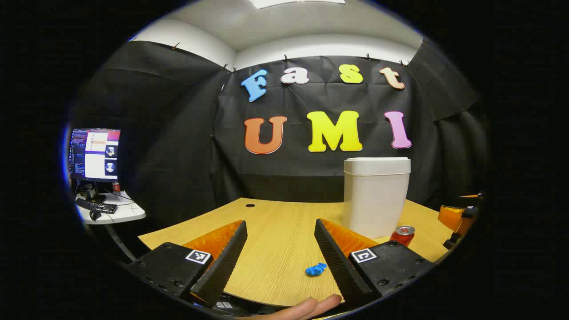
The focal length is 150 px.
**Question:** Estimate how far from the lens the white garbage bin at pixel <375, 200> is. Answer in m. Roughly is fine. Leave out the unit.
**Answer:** 0.29

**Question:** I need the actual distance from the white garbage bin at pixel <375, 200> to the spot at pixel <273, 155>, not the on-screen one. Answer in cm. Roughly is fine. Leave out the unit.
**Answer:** 61

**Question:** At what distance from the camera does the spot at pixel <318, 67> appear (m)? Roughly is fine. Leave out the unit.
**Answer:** 0.83

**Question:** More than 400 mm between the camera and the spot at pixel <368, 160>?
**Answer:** no

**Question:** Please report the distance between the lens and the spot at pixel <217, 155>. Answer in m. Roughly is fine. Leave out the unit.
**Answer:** 0.85

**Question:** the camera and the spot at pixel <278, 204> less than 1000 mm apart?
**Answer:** yes

